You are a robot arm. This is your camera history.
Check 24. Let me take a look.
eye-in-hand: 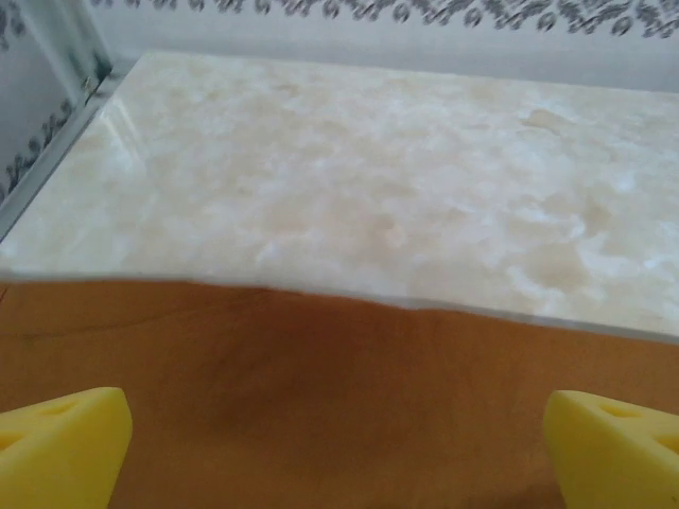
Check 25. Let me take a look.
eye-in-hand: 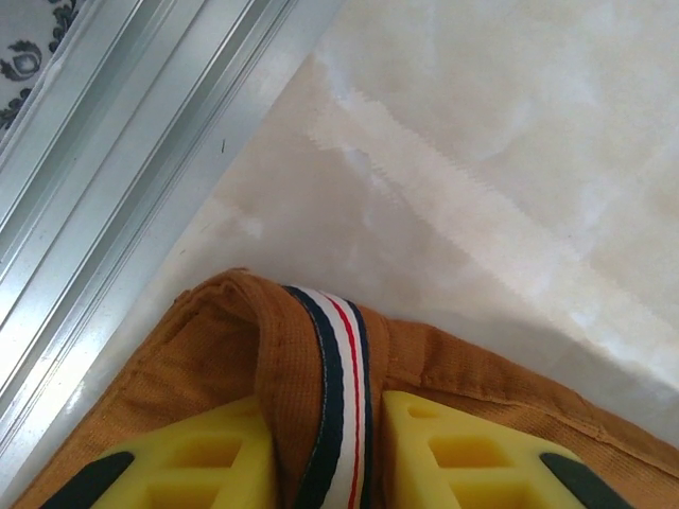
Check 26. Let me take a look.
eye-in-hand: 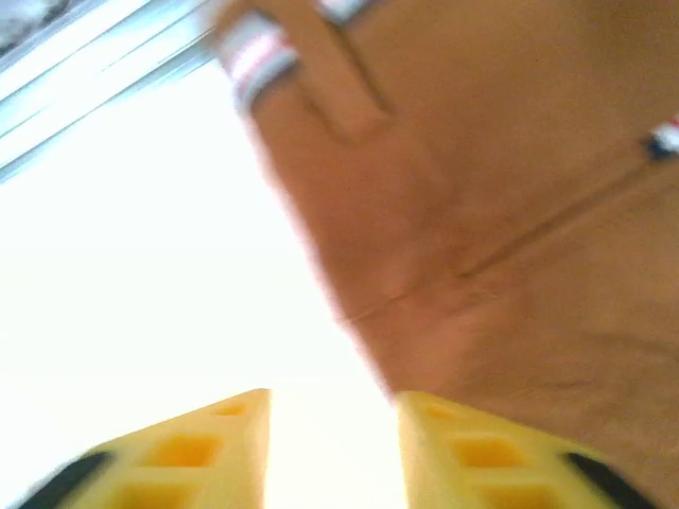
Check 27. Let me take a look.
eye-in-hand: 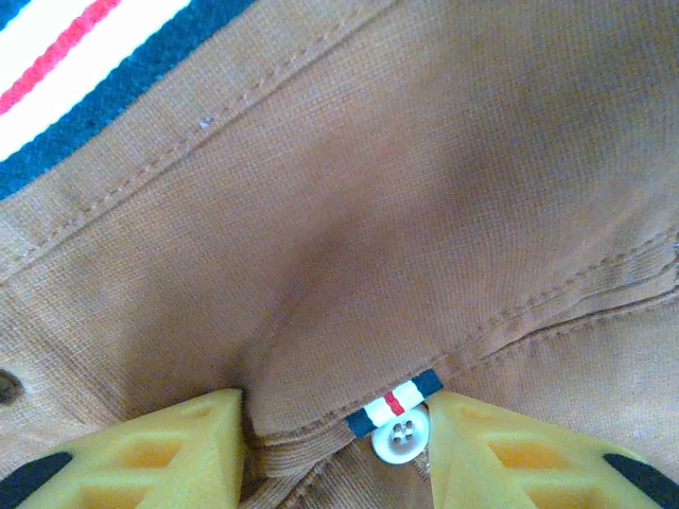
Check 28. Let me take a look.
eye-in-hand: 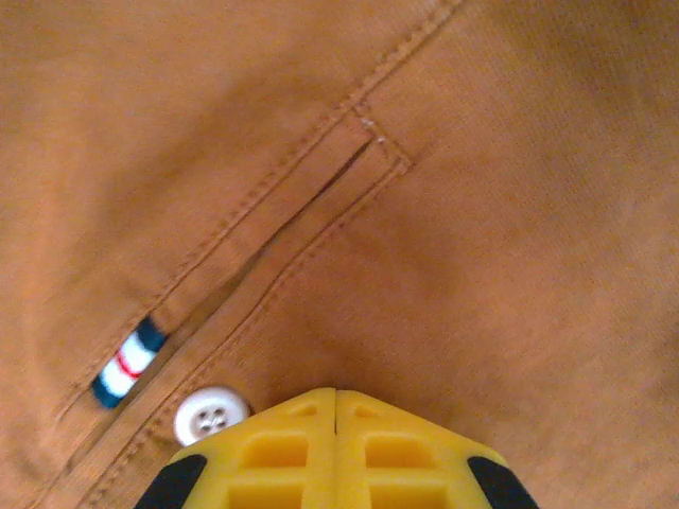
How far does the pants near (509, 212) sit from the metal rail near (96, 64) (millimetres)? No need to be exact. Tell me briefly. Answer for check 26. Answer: Somewhere around 158 millimeters.
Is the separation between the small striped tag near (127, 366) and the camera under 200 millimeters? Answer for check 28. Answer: yes
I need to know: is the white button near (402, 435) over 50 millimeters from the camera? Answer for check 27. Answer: yes
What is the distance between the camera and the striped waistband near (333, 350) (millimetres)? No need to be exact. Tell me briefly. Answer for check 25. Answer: Around 76 millimeters.
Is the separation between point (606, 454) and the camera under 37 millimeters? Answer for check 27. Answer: no
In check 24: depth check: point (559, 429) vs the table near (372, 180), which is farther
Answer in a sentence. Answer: I'd go with the table near (372, 180).
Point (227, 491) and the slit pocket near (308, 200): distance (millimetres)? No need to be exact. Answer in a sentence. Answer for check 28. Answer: My estimate is 54 millimeters.
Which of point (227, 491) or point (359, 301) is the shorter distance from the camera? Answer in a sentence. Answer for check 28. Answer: Point (227, 491) is the nearer one.
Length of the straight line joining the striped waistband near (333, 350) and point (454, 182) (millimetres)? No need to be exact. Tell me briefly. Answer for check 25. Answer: About 52 millimeters apart.
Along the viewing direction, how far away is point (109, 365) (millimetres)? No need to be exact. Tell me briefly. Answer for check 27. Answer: 77 millimeters, roughly.
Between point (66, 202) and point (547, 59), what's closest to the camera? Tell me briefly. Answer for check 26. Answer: Point (547, 59), it seems.
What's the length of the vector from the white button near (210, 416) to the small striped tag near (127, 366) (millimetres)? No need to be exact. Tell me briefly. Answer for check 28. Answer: Best guess: 22 millimeters.
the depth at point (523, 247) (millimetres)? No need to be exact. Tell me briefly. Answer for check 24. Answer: Maybe 262 millimeters.
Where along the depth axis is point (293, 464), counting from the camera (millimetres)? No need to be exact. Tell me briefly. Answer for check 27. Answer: 82 millimeters, roughly.
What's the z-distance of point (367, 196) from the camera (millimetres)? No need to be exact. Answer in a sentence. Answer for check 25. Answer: It's roughly 101 millimeters from the lens.
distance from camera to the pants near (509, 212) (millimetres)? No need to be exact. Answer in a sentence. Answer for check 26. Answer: The pants near (509, 212) sit about 139 millimeters away.
